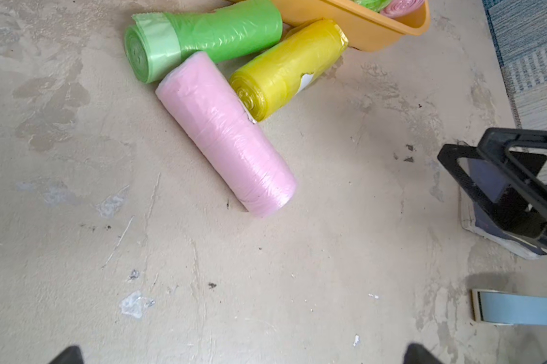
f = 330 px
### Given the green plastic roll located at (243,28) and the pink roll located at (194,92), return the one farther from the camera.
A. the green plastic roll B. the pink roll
A. the green plastic roll

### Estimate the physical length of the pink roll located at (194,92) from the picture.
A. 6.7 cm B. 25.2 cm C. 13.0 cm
C. 13.0 cm

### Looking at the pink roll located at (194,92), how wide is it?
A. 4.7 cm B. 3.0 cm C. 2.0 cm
A. 4.7 cm

